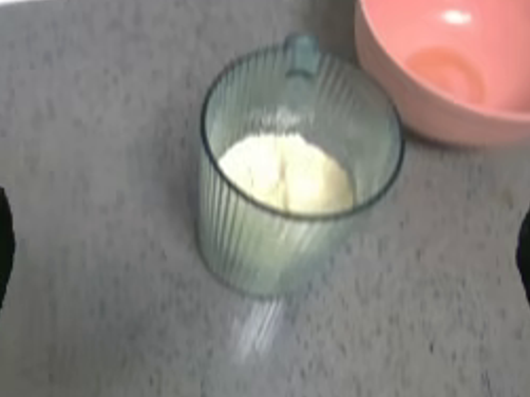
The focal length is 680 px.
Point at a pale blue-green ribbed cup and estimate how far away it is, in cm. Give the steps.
Position in the image: (290, 89)
Opposite edges: (200, 250), (360, 70)
Size in pixels = √((360 - 200)² + (250 - 70)²) = 241 px
Physical size ≈ 11.5 cm
Depth = focal length · physical size / size in pixels = 680 · 11.5 / 241 = 32.4 cm
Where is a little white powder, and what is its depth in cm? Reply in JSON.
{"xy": [281, 169], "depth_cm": 32.0}
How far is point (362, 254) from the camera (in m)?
0.37
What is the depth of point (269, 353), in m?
0.35
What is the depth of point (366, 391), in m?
0.34
